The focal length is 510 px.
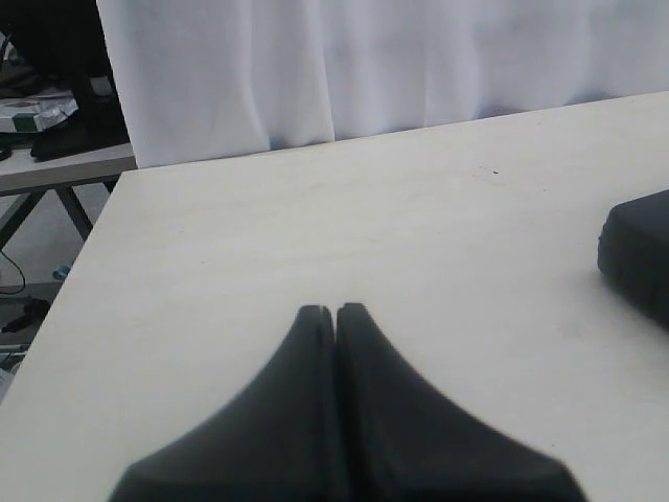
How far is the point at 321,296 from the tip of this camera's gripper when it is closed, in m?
0.303

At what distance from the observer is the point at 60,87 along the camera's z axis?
1042 mm

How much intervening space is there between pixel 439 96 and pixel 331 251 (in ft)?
1.024

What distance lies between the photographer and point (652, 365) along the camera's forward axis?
32.8 centimetres

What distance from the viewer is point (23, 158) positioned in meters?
0.754

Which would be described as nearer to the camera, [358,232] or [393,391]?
[393,391]

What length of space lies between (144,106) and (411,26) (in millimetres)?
341

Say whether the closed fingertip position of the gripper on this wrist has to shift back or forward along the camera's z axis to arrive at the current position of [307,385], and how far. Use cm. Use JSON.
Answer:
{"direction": "back", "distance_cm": 4.1}

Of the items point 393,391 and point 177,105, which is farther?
point 177,105

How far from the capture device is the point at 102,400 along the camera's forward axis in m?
0.355

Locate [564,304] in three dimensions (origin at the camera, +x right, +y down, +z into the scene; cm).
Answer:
(17.1, 5.7, 38.1)

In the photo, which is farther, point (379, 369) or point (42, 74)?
point (42, 74)

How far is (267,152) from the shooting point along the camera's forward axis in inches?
26.95

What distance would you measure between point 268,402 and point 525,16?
0.682m

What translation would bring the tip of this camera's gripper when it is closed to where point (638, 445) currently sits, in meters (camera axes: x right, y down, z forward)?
(0.166, 0.087, 0.165)

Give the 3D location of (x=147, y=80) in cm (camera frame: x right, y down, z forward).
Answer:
(-22.3, -17.8, 62.5)

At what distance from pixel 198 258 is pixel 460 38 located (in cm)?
41.6

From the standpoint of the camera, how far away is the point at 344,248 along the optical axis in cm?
47.5

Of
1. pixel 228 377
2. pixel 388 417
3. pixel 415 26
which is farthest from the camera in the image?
pixel 415 26

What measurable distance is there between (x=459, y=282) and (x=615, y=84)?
1.526ft

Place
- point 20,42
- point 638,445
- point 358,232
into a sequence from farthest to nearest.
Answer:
point 20,42, point 358,232, point 638,445

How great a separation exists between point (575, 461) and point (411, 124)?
48.9 centimetres

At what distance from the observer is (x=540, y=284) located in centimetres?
40.3

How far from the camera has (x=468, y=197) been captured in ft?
1.726

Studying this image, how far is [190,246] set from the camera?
0.509m

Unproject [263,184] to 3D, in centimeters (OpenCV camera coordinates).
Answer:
(-8.1, -5.1, 60.5)

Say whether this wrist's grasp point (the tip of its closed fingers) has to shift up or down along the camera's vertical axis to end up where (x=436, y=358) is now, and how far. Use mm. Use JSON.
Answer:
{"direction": "down", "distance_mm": 57}
